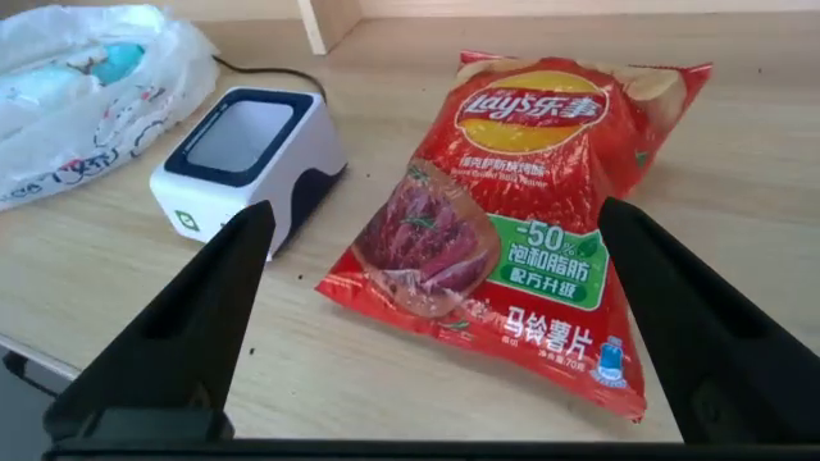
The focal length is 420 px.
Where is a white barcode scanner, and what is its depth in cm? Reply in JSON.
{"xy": [260, 153], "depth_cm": 28.1}
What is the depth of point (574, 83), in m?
0.250
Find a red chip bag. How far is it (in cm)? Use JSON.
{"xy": [474, 264], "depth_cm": 20.8}
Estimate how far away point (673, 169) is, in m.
0.290
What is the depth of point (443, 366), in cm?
22.6
